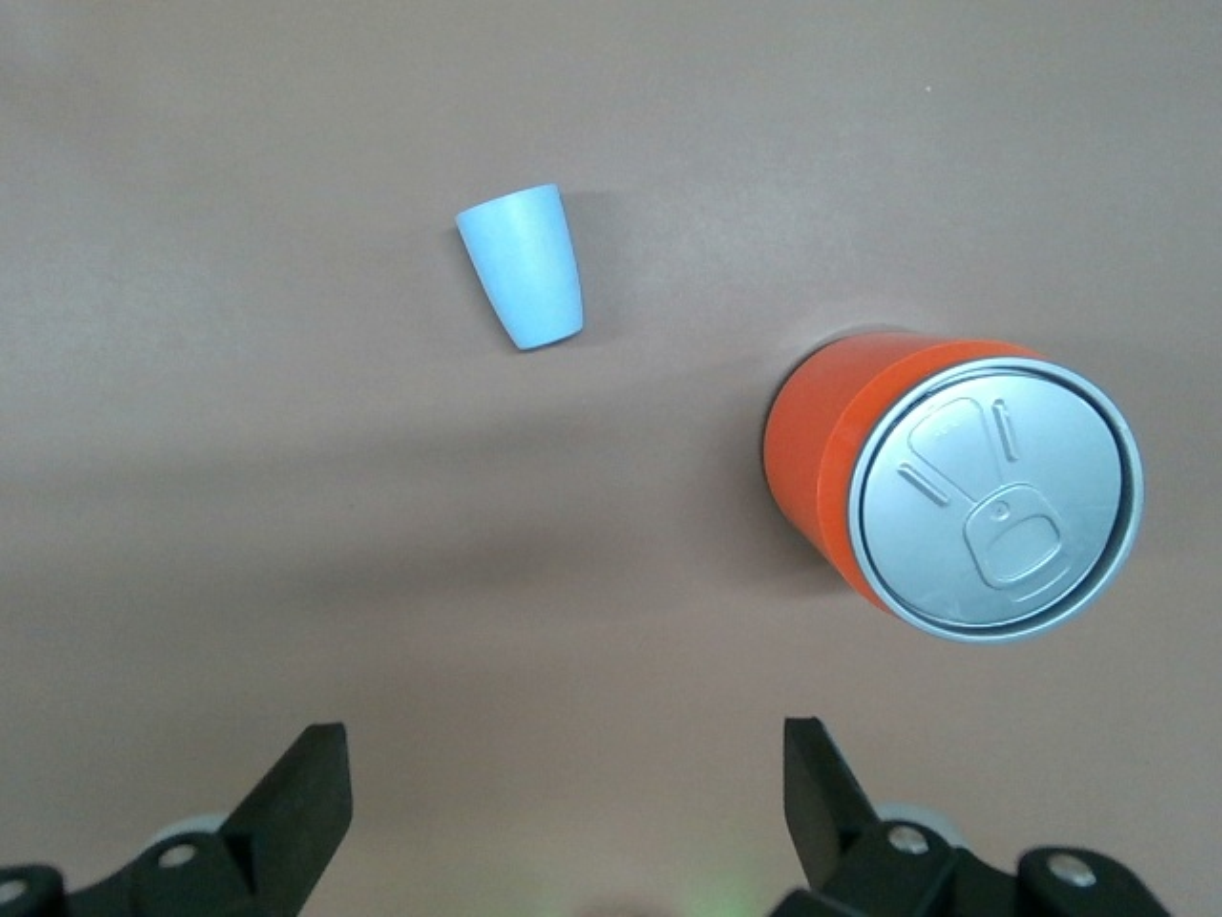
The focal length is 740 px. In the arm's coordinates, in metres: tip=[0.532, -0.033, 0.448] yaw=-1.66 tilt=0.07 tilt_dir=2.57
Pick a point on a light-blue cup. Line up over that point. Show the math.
Light-blue cup: at (516, 234)
Spot straight below the gripper: (615, 434)
Gap right in the picture ~ -0.067 m
Gap up in the picture ~ 0.153 m
Picture right, in the arm's axes = (cos(yaw), sin(yaw)) = (cos(-1.66), sin(-1.66)) = (-0.089, -0.996)
Picture up, in the arm's axes = (-sin(yaw), cos(yaw)) = (0.996, -0.089)
Move = gap right * picture right + gap up * picture up = -0.067 * (-0.089, -0.996) + 0.153 * (0.996, -0.089) = (0.158, 0.053) m
New position = tip + move = (0.532, -0.033) + (0.158, 0.053) = (0.690, 0.020) m
Distance to move = sqrt(0.158**2 + 0.053**2) = 0.167 m
Lined up before moving (within 0.02 m)? 0.167 >= 0.02, so no
